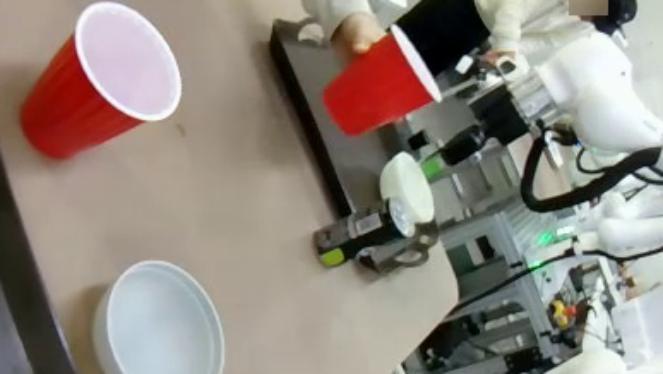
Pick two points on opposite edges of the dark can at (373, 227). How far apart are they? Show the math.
Real span ≈ 11.9 cm
Edges: (317, 250), (410, 214)
Span in the image = √((410 − 317)² + (250 − 214)²) = 100 px
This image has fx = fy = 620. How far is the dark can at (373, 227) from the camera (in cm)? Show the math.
Distance = focal length × real span / span in the image = 620 × 11.9 / 100 = 73.8 cm
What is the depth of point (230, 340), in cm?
55.7
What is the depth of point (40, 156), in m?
0.43
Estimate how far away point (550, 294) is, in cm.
229.3
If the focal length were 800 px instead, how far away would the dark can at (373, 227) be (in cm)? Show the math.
Distance = focal length × real span / span in the image = 800 × 11.9 / 100 = 95.2 cm
